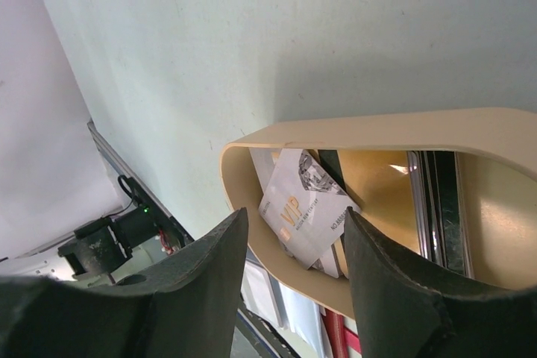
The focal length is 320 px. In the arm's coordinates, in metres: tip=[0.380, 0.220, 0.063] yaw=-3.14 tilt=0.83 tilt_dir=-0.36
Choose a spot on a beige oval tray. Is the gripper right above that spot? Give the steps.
Beige oval tray: pixel (514, 137)
Spot straight below the gripper: (328, 193)
Error right in the image ≈ 0.066 m
Error up in the image ≈ 0.059 m
Image right, in the arm's axes = (cos(yaw), sin(yaw)) = (cos(-3.14), sin(-3.14)) = (-1.000, -0.002)
Image up, in the arm's axes = (-sin(yaw), cos(yaw)) = (0.002, -1.000)
Move = error right × image right + error up × image up = 0.066 × (-1.000, -0.002) + 0.059 × (0.002, -1.000) = (-0.066, -0.059) m
Goal = tip + move = (0.380, 0.220) + (-0.066, -0.059) = (0.314, 0.161) m
Distance to move = √((-0.066)² + (-0.059)²) = 0.089 m
Lined up (within 0.02 m)? 0.089 ≥ 0.02, so no
